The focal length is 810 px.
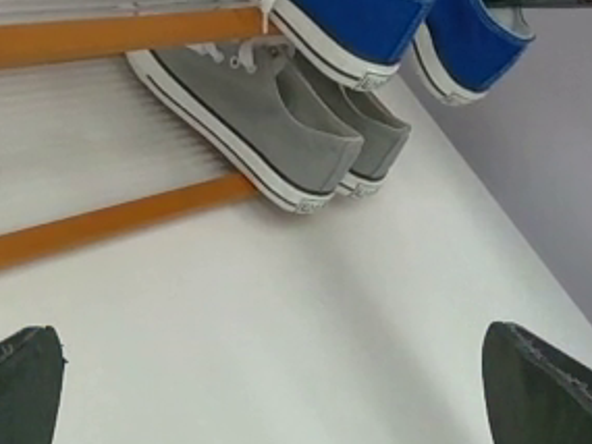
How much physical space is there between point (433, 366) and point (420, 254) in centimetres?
12.2

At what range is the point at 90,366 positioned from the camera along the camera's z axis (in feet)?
1.635

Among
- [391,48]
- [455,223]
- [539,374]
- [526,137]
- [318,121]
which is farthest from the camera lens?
[526,137]

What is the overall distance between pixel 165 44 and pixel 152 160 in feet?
0.562

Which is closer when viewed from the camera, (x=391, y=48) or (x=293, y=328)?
(x=391, y=48)

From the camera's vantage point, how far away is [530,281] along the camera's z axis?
794 mm

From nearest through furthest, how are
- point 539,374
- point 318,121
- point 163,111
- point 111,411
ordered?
point 539,374, point 111,411, point 318,121, point 163,111

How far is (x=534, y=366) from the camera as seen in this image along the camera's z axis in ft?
0.393

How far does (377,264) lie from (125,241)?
0.743 ft

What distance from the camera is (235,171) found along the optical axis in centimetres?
65.4

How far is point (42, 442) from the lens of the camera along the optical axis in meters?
0.135

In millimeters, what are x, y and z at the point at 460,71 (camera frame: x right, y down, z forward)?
(119, -110, 600)

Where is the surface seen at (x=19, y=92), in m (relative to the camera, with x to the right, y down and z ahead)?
(-0.214, -0.100, 0.622)

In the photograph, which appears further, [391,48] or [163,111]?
[163,111]

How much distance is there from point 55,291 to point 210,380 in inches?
4.65

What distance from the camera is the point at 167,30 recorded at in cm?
49.0

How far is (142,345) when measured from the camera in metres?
0.528

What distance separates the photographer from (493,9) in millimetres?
603

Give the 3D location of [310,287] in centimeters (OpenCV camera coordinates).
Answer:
(1.1, 5.2, 64.0)

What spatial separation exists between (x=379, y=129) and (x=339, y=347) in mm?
178

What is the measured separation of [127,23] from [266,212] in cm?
24.1

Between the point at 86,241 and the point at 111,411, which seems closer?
the point at 111,411

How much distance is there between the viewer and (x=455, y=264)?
0.752 metres
